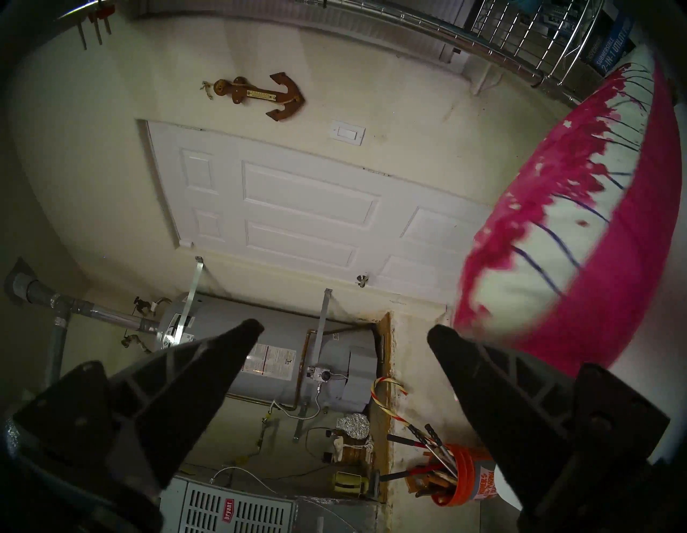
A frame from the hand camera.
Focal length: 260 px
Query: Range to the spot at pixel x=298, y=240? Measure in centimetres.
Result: 143 cm
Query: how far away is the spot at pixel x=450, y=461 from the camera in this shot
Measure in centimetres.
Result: 109 cm
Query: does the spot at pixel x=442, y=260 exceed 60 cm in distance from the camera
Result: yes
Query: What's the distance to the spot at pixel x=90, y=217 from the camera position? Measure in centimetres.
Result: 137 cm
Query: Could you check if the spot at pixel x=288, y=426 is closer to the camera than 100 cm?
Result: no
